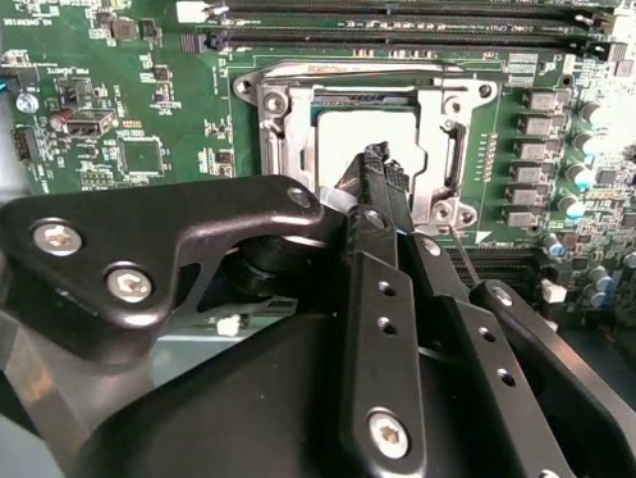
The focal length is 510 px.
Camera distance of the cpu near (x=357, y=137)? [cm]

about 19.6 cm

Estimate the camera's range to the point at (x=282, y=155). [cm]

about 20.3 cm

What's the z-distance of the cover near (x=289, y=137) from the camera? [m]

about 0.197 m

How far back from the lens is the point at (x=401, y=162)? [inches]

about 7.9 in

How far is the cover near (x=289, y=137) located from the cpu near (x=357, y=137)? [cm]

about 2.7 cm

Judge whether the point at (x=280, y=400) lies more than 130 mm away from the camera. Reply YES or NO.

NO

